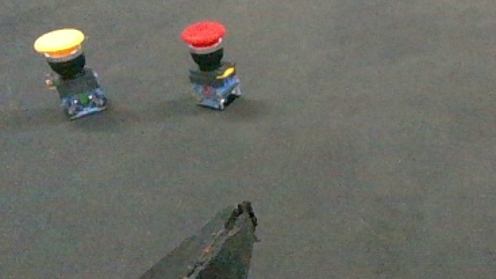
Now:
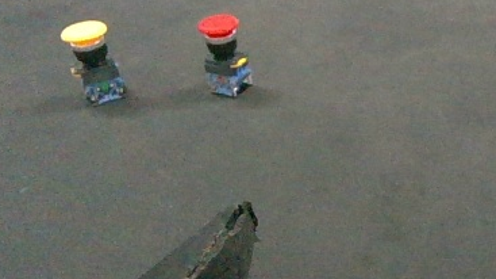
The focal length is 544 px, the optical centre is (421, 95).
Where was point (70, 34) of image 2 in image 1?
[44, 44]
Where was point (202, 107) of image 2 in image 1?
[186, 121]
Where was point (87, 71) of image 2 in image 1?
[63, 82]
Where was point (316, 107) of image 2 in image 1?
[309, 121]
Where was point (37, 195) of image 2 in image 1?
[4, 221]
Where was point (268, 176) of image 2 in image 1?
[255, 199]
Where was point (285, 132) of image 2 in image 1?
[275, 148]
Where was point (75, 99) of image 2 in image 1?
[51, 112]
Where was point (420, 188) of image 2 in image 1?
[419, 213]
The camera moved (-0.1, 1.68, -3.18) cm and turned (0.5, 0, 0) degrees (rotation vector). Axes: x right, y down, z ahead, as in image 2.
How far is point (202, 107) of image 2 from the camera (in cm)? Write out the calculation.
In image 1: (186, 121)
Lens distortion: small
With the camera's turn undone = (186, 121) rotated by (-0.5, 0, 0) degrees = (186, 126)
Disparity in y = 126 − 107 = 19 px
Pixels from centre = 126 − 95 = 31 px
Depth = (focal length × move down − pixels from centre × move ahead) ÷ disparity = (544 × 1.68 − 31 × (-3.18)) ÷ 19 = (913.92 − (-98.58)) ÷ 19 = 1012.5 ÷ 19 = 53.3 cm
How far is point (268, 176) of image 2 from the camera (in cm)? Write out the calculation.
In image 1: (255, 199)
Lens distortion: small
With the camera's turn undone = (255, 199) rotated by (-0.5, 0, 0) degrees = (255, 204)
Disparity in y = 204 − 176 = 28 px
Pixels from centre = 204 − 95 = 109 px
Depth = (focal length × move down − pixels from centre × move ahead) ÷ disparity = (544 × 1.68 − 109 × (-3.18)) ÷ 28 = (913.92 − (-346.62)) ÷ 28 = 1260.54 ÷ 28 = 45.0 cm
